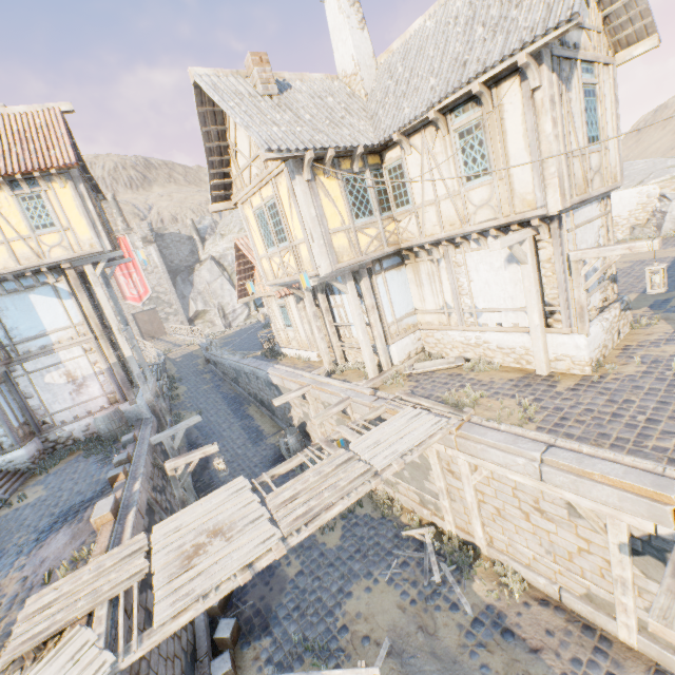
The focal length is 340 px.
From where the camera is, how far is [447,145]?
8.42 meters

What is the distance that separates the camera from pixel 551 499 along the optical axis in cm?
618

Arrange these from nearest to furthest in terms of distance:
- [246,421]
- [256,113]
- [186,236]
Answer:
[256,113] < [246,421] < [186,236]

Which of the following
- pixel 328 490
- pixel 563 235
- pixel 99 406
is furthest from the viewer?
pixel 99 406

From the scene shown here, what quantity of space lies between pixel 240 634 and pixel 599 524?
805 centimetres

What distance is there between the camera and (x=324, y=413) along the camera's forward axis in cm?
997

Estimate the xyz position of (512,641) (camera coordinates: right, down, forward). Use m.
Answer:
(3.31, 5.77, 6.39)

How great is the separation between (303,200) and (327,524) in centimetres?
940

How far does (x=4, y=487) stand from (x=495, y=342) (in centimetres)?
1639

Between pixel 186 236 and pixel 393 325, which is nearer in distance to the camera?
pixel 393 325

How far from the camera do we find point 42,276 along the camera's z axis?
501 inches

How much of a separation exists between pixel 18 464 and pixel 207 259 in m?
41.8

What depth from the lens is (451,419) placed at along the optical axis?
7816mm

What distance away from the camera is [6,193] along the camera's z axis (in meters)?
11.6

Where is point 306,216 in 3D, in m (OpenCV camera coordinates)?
(-0.82, -3.19, 8.91)

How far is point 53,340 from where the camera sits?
13070 mm

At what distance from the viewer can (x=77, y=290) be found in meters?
13.1

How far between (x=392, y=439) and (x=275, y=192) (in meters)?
7.37

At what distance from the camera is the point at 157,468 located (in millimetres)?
12047

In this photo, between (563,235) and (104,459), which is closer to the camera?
(563,235)

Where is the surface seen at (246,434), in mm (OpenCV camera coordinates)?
(-4633, 4901, 17141)

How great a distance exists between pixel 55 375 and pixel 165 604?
12.0 m

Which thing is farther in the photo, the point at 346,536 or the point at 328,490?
the point at 346,536
